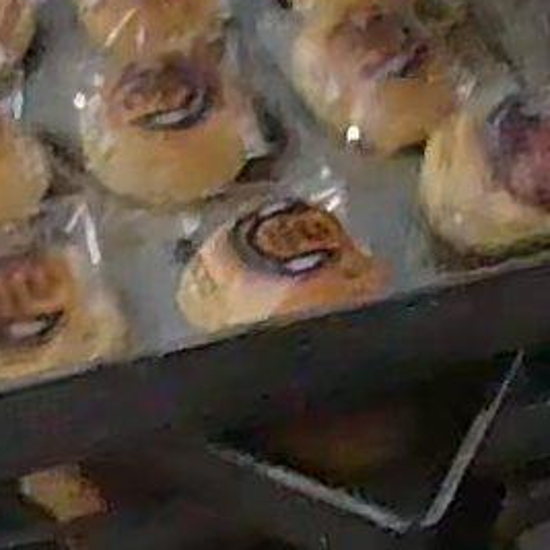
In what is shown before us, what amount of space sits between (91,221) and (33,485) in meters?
0.159

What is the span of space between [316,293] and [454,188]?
0.119m

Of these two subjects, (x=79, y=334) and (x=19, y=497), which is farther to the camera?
(x=19, y=497)

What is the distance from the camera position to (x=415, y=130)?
671mm

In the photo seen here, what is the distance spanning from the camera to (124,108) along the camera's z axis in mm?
647

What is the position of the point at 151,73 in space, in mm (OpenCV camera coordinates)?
(-67, -109, 653)

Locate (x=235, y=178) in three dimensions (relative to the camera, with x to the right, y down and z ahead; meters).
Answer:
(-0.021, -0.053, 0.656)

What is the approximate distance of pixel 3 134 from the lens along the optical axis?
622 mm

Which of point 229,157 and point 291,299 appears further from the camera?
point 229,157

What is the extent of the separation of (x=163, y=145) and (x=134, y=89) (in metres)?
0.036

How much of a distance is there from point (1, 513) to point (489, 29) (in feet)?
1.378

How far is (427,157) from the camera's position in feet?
2.164

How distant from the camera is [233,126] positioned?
2.155 feet

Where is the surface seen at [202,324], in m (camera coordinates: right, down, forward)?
(-0.034, 0.024, 0.571)

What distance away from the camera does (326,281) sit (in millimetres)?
575

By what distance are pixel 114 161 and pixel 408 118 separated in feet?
0.541

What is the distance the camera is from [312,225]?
0.586 m

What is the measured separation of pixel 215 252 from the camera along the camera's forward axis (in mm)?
585

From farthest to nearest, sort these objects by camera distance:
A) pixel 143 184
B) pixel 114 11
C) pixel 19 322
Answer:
pixel 114 11 → pixel 143 184 → pixel 19 322

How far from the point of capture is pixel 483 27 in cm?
76.9

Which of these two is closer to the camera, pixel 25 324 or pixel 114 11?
pixel 25 324

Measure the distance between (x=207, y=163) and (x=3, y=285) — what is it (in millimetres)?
152

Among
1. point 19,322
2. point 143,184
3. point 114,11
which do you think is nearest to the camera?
point 19,322
